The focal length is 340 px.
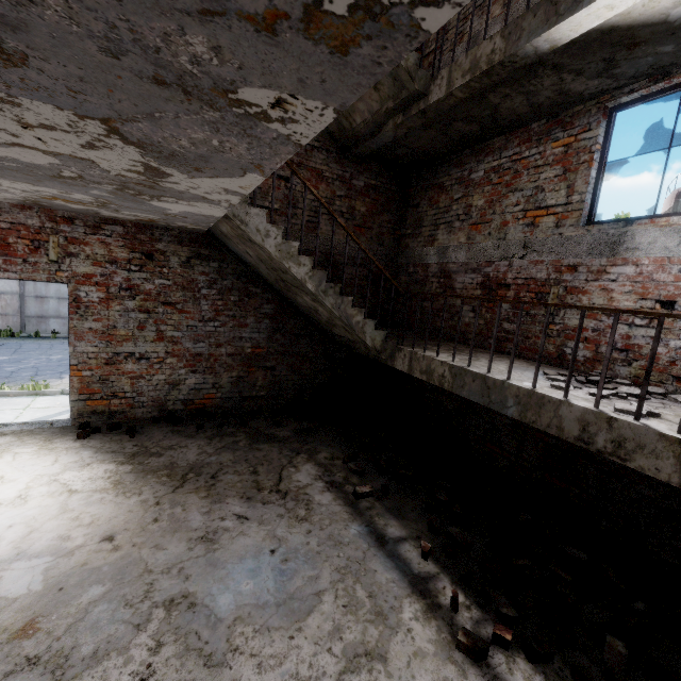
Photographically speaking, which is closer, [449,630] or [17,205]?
[449,630]

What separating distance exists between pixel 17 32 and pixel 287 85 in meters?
0.82

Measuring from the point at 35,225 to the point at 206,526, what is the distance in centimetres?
466

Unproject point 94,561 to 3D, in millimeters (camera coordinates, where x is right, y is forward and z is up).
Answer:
(-2127, 2939, -1906)

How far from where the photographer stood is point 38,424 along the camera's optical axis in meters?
5.25

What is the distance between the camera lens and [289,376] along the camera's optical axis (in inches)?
270

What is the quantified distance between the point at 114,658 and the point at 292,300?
16.0 ft

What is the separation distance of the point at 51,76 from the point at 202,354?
16.7 ft

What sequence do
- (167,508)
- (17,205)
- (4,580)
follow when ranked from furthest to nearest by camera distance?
1. (17,205)
2. (167,508)
3. (4,580)

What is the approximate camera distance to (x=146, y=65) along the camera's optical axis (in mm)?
1143

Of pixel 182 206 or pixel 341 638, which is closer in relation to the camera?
pixel 341 638

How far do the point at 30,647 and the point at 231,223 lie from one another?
4.10m

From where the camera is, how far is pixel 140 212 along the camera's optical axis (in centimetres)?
421

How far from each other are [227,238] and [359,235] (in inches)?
110

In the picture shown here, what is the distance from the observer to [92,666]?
7.13ft

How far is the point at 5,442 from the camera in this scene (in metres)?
4.65

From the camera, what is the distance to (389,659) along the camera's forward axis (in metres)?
2.40

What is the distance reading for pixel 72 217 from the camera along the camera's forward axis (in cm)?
486

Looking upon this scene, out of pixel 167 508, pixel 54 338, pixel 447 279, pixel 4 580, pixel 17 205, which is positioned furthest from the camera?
pixel 54 338

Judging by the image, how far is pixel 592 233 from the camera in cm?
413

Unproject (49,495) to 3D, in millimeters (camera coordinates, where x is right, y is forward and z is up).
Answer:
(-3160, 3697, -1681)

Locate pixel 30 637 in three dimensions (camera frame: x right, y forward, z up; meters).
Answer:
(-2.09, 2.30, -2.01)
